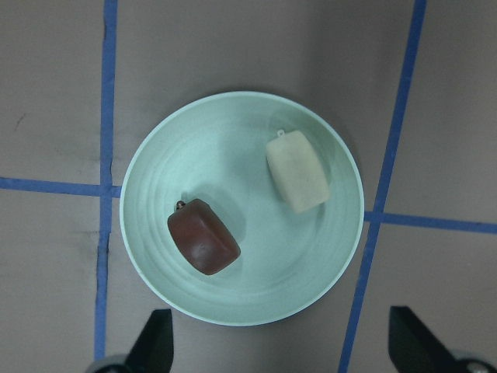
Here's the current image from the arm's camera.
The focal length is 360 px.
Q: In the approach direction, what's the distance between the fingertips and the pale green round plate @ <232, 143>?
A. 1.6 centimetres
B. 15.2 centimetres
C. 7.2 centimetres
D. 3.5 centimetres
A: B. 15.2 centimetres
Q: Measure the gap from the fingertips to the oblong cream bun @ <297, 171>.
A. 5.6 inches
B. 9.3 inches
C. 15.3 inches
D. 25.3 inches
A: A. 5.6 inches
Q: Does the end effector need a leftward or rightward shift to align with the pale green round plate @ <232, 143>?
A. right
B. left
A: B. left
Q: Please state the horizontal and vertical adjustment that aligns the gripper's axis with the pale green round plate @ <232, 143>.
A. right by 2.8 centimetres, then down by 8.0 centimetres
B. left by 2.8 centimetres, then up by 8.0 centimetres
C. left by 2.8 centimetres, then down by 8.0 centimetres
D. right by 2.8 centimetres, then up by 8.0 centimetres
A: B. left by 2.8 centimetres, then up by 8.0 centimetres
